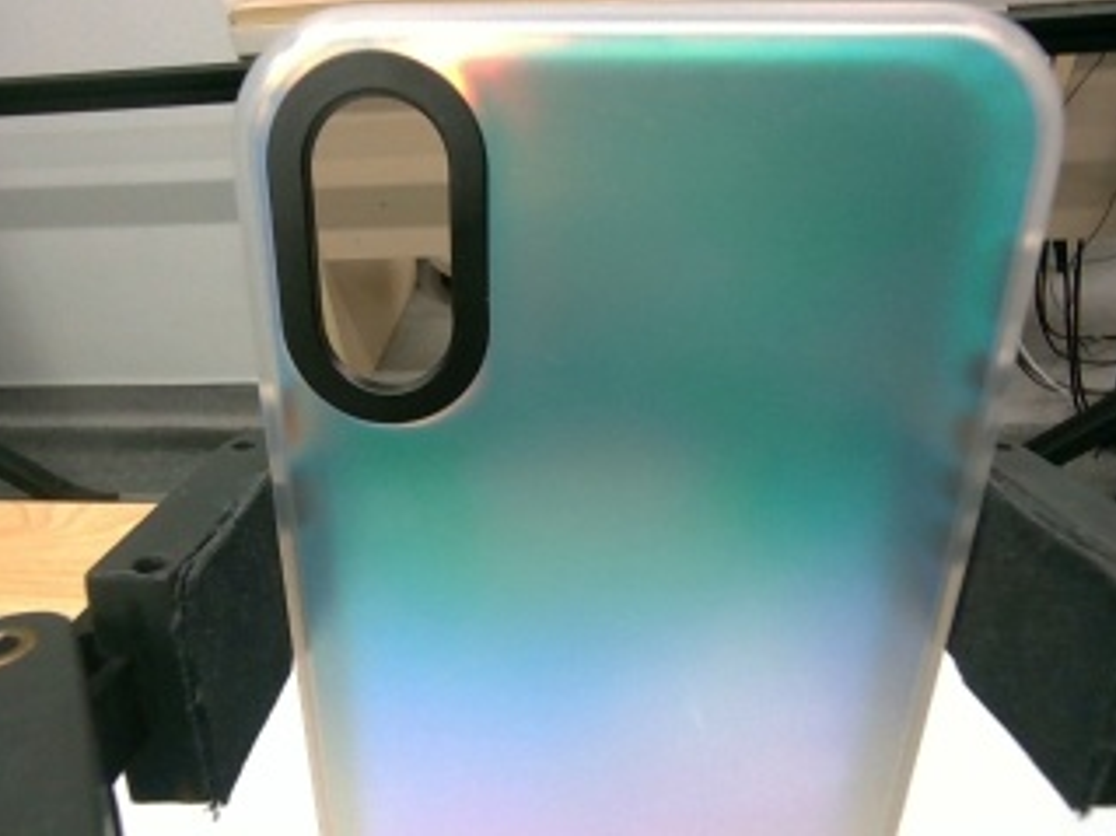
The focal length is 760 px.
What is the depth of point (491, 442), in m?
0.075
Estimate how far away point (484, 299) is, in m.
0.070
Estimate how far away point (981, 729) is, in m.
0.257
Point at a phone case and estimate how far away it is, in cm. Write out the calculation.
Pixel: (638, 431)
Edge pixels: (267, 418), (988, 418)
Size in pixels = 988 - 267 = 721 px
True size ≈ 7.1 cm
Depth = focal length * true size / size in pixels = 760 * 7.1 / 721 = 7.5 cm
